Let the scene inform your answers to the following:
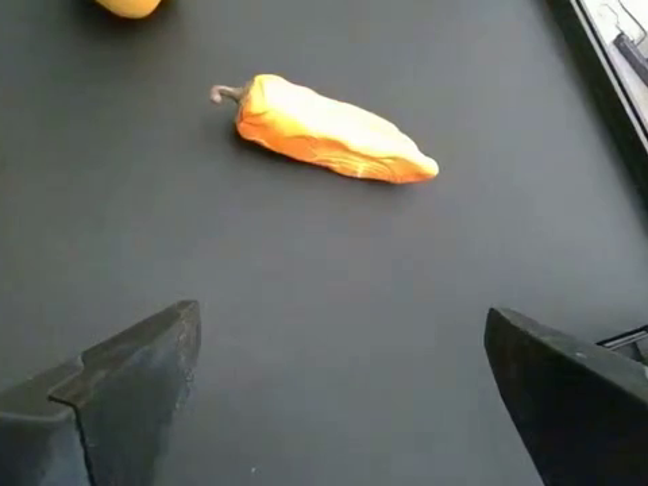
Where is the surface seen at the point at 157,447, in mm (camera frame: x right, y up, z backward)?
(-32, -39, -82)

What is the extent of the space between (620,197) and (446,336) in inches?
8.47

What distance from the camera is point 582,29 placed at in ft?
1.286

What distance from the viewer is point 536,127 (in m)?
0.353

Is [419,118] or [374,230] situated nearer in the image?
[374,230]

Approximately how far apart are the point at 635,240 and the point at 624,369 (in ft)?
1.106

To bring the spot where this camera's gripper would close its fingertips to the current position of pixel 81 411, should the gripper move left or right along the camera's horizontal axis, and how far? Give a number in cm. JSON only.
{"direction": "left", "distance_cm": 3.9}

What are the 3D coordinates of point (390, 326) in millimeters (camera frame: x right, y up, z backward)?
(38, -47, -252)

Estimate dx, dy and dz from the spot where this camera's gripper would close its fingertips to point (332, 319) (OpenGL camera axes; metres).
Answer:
(-0.002, -0.023, -0.131)

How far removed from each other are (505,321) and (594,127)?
35.8cm

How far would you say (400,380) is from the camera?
0.243m

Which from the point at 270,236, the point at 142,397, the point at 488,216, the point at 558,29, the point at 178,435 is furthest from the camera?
the point at 558,29

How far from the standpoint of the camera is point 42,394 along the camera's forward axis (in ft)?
0.195

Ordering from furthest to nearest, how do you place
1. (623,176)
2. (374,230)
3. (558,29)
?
(558,29) > (623,176) > (374,230)

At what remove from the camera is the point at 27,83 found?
222 mm

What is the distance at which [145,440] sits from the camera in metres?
0.076

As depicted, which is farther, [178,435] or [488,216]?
[488,216]

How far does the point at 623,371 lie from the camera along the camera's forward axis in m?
0.074

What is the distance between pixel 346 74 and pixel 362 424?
222mm

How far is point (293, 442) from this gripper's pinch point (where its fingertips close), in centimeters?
13.1

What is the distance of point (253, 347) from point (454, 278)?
0.441ft

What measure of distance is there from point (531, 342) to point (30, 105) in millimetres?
250

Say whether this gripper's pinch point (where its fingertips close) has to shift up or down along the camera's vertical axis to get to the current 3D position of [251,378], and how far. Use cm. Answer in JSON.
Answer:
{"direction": "down", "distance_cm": 4.8}

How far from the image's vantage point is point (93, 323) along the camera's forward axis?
0.198 metres

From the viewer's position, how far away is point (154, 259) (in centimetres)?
21.7

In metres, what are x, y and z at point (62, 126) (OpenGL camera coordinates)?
(-0.136, 0.061, -0.222)

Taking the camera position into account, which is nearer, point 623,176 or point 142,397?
point 142,397
